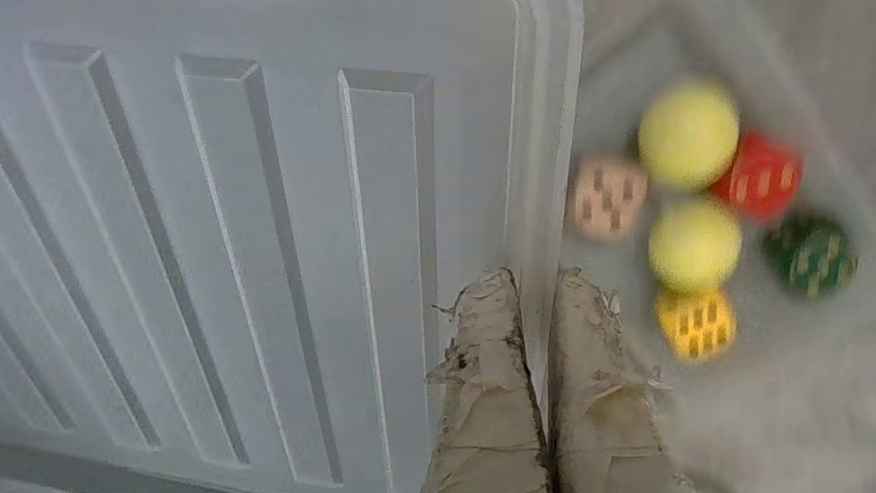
Hey, how wide's the yellow die at pixel (696, 316), in inches? Answer: 2.1 inches
Give me the depth of the yellow die at pixel (696, 316). Measure in inches. Answer: 16.3 inches
